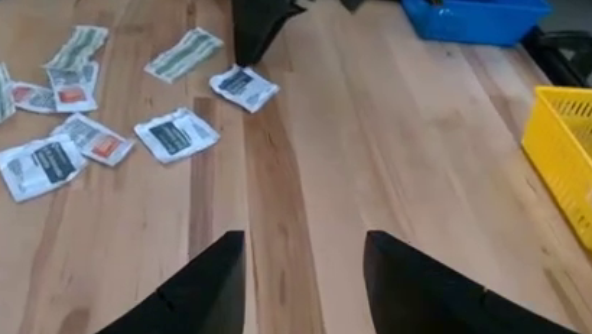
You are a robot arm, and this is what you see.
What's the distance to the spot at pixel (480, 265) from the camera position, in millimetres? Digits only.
356
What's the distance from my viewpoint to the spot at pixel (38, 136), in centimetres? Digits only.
36
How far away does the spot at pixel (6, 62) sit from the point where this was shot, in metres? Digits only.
0.41
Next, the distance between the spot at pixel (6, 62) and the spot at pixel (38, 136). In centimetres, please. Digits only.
10
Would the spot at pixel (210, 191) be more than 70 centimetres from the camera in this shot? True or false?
false
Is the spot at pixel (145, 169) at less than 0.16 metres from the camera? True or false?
false
